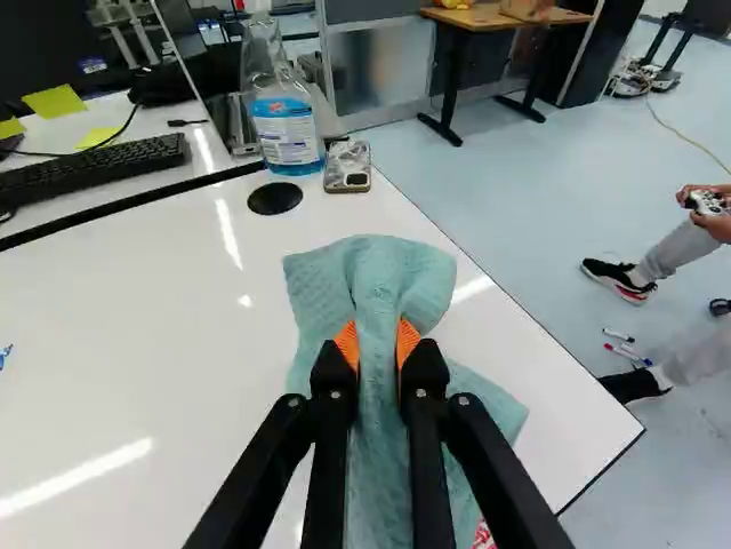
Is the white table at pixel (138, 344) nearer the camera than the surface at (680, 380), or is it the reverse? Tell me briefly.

Going with the white table at pixel (138, 344).

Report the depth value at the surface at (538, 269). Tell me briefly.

Roughly 140.6 centimetres.

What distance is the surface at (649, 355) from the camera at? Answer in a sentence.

The surface at (649, 355) sits about 111.8 centimetres away.

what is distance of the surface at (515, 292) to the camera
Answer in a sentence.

I'd say 132.0 centimetres.

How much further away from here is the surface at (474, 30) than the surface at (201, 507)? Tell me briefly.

About 133.1 centimetres further away.

